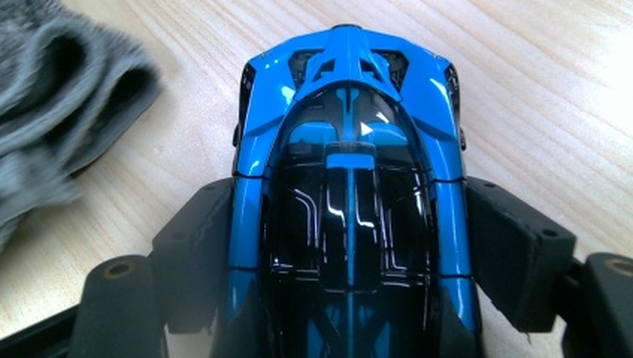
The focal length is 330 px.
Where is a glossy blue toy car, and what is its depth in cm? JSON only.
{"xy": [350, 282], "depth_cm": 6.4}
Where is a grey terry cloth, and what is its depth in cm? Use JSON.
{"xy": [79, 73], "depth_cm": 11.4}
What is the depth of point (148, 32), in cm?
14.0
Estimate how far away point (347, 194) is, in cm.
6.8
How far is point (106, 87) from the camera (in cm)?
11.9
